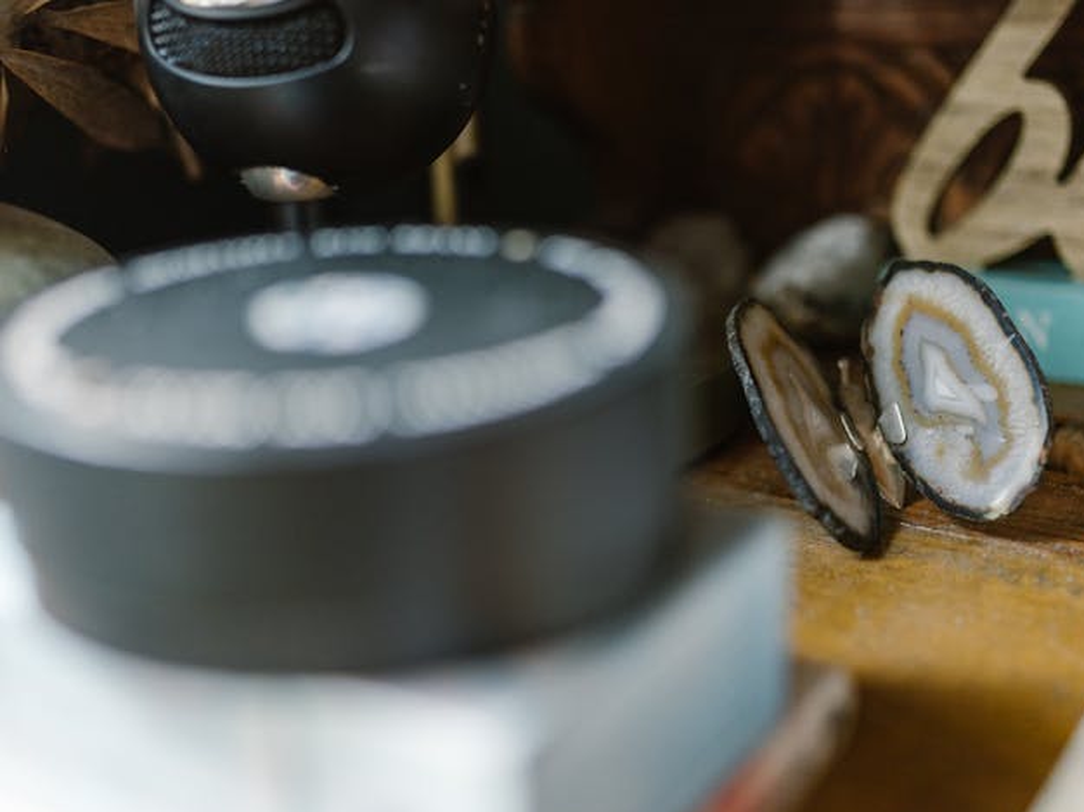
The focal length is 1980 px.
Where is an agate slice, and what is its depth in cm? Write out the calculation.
Position in the image: (958, 390)
Edge pixels: (909, 262), (1003, 515)
Apparent span = sqrt((1003 - 909)^2 + (515 - 262)^2) = 270 px
Actual span: about 6.8 cm
Depth = focal length * actual span / apparent span = 1980 * 6.8 / 270 = 49.9 cm
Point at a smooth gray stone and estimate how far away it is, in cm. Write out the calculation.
Position in the image: (826, 279)
Edge pixels: (783, 324), (875, 224)
Apparent span = sqrt((875 - 783)^2 + (324 - 224)^2) = 136 px
Actual span: about 4.2 cm
Depth = focal length * actual span / apparent span = 1980 * 4.2 / 136 = 61.1 cm
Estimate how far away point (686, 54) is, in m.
0.697
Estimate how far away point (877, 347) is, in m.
0.517
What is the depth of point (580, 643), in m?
0.348
